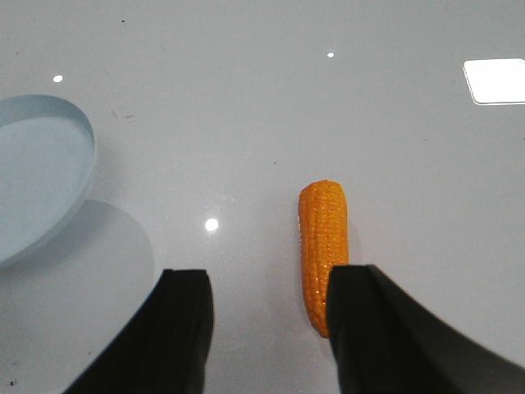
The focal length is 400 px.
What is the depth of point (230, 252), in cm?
38.3
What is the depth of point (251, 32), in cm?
57.7
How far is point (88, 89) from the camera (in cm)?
54.4
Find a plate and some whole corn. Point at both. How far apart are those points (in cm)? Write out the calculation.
Plate: at (47, 151), depth ≈ 41.5 cm
Whole corn: at (323, 230), depth ≈ 33.6 cm
Gap in the image plane ≈ 27.8 cm
Depth gap = 41.5 - 33.6 = 7.9 cm
Straight-line distance = √(gap in the image plane² + depth gap²) = √(27.8² + 7.9²) = 28.9 cm
